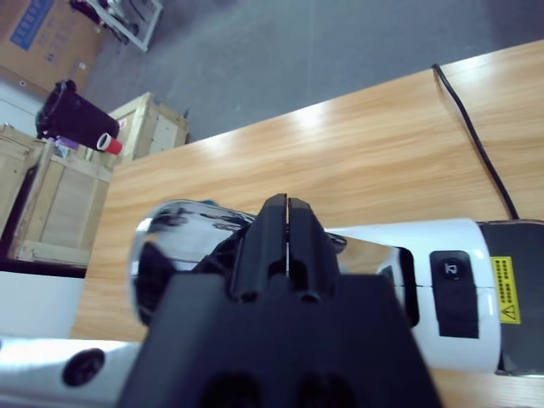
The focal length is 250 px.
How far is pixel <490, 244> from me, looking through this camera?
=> About 0.183 meters
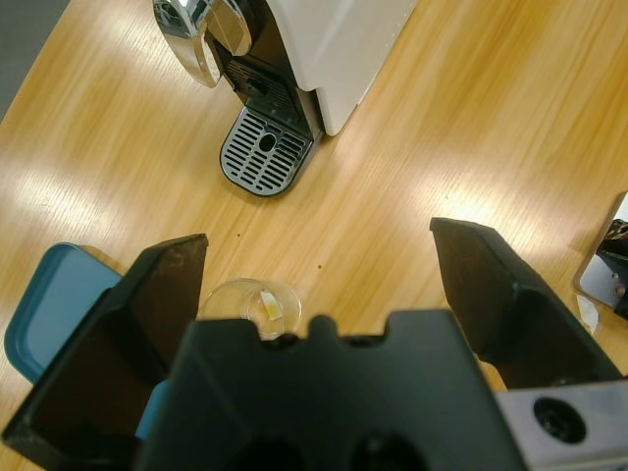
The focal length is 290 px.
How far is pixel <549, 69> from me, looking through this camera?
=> About 0.285 meters
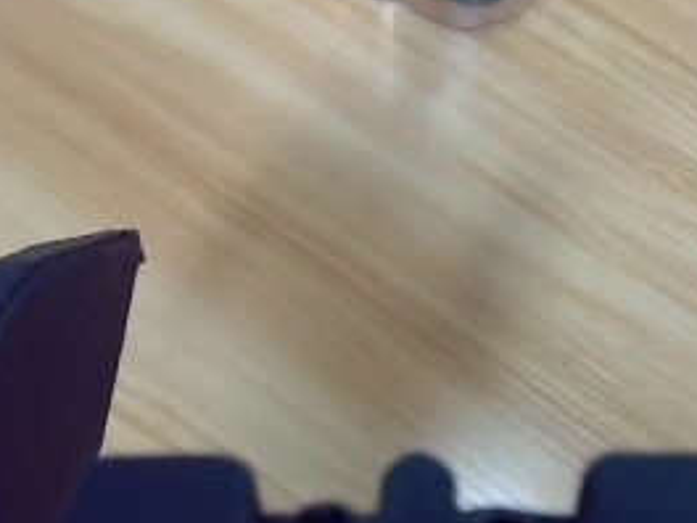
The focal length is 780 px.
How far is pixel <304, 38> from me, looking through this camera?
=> About 0.316 meters
